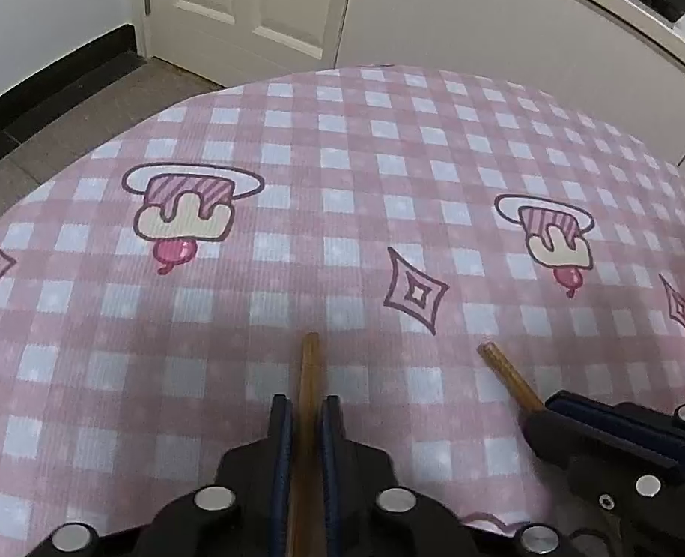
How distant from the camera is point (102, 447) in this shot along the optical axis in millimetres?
108

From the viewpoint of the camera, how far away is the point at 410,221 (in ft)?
0.57

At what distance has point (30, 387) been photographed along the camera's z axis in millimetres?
111

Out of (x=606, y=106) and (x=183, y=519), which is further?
(x=606, y=106)

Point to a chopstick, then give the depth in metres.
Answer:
(309, 369), 0.133 metres

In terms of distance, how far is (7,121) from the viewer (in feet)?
3.52

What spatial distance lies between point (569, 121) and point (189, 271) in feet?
0.77

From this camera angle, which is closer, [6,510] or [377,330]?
[6,510]

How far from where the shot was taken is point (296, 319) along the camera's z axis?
142mm

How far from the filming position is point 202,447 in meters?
0.12

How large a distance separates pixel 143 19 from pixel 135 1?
7.2 centimetres

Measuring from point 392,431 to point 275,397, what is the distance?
0.04 metres

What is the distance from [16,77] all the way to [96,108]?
0.29 metres

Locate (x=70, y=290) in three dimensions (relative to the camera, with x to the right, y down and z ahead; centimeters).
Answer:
(-8.7, 0.3, 13.1)

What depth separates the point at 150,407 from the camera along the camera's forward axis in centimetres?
11.7

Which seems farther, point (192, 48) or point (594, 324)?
point (192, 48)

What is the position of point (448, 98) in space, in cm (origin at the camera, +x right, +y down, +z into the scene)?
(5.7, -9.5, 23.0)

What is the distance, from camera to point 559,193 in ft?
0.67
